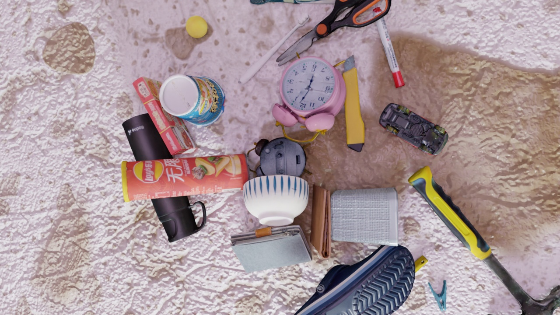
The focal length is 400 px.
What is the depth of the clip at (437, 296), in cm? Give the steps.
Endpoints: (428, 282), (445, 310)
Real size ≈ 5.8 cm
Size in pixels = sqrt((445 - 428)^2 + (310 - 282)^2) = 33 px
Depth = focal length * real size / size in pixels = 400 * 5.8 / 33 = 70.3 cm
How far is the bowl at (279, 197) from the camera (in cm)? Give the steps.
Endpoints: (243, 200), (308, 200)
Real size ≈ 11.2 cm
Size in pixels = 308 - 243 = 65 px
Depth = focal length * real size / size in pixels = 400 * 11.2 / 65 = 68.9 cm
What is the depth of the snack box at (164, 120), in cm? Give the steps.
Endpoints: (142, 76), (185, 153)
Real size ≈ 16.5 cm
Size in pixels = sqrt((185 - 142)^2 + (153 - 76)^2) = 88 px
Depth = focal length * real size / size in pixels = 400 * 16.5 / 88 = 75.0 cm
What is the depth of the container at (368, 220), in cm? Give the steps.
Endpoints: (331, 216), (398, 216)
Real size ≈ 11.6 cm
Size in pixels = 398 - 331 = 67 px
Depth = focal length * real size / size in pixels = 400 * 11.6 / 67 = 69.3 cm
